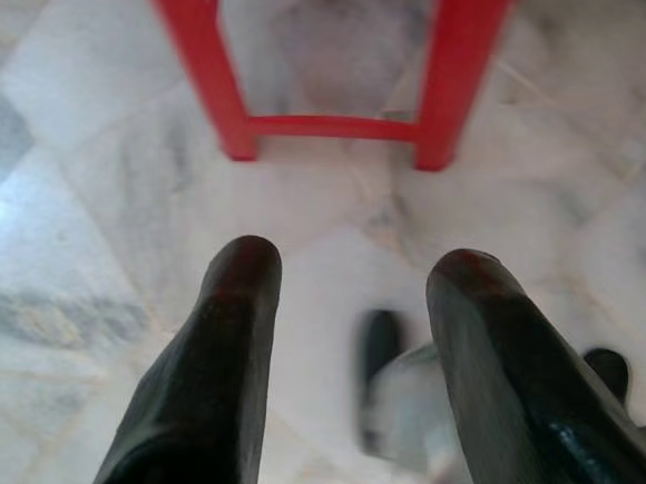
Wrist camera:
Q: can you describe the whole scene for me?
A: the camera looks down past two dark gripper fingers at a pale marble floor with grey and tan veining. at the top there are two red legs joined by a crossbar, and at the lower right there's dark footwear and some blurry light fabric, so someone seems to be standing there. the picture is a bit blurry overall.
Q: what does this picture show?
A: two dark gripper fingers are held over a pale marble floor, with the legs of a red stool or similar piece of furniture at the top and someone's feet in dark footwear near the bottom.
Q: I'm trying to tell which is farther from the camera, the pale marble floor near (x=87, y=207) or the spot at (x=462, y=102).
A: Probably the pale marble floor near (x=87, y=207).
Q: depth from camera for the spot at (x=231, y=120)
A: It's about 52.6 cm away.
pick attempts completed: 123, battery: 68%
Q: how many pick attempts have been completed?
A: 123 pick attempts
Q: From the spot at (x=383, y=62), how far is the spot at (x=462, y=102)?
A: Close to 23.7 cm.
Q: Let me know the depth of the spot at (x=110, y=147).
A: It's about 68.1 cm away.
